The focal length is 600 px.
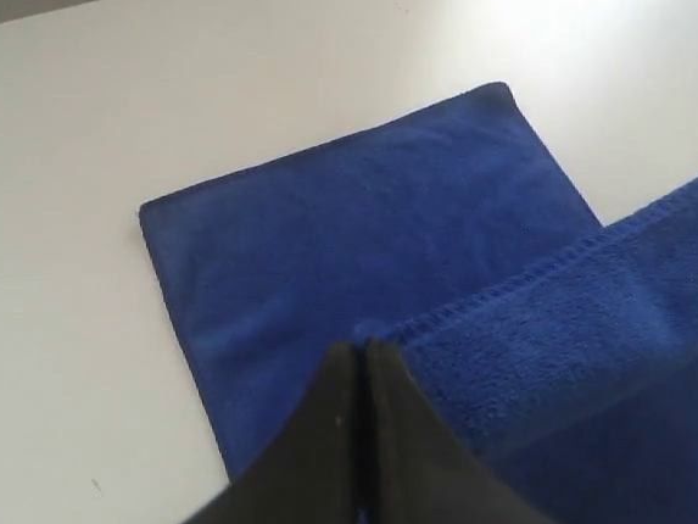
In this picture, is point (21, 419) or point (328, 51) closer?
point (21, 419)

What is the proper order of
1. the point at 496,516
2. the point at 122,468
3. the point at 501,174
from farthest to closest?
the point at 501,174
the point at 122,468
the point at 496,516

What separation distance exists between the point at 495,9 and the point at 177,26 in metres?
0.264

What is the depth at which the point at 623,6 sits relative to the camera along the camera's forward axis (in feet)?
1.693

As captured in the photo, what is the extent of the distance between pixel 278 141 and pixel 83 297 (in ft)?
0.545

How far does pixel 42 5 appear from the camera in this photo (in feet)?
1.565

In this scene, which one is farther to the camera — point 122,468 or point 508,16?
point 508,16

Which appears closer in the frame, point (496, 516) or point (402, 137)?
point (496, 516)

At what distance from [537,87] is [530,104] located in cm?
2.1

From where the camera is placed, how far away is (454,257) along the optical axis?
383 mm

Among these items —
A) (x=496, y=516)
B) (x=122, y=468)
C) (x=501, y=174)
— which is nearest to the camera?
(x=496, y=516)

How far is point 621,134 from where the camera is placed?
447 millimetres

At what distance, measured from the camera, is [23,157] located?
1.320 ft

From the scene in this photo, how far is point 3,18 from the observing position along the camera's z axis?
46.6 cm

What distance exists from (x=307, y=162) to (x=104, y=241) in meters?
0.141

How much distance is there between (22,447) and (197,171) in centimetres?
19.3

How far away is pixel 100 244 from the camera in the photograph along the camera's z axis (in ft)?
1.247

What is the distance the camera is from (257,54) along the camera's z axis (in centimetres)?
47.1

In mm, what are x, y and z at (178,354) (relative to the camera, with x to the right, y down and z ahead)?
(-99, 53, 353)

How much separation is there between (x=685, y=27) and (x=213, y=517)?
0.593 m

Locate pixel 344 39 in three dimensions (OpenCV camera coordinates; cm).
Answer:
(-0.4, -18.4, 48.9)

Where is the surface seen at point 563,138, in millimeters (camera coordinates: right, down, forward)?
(157, -91, 436)

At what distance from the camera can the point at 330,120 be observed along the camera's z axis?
0.445 metres
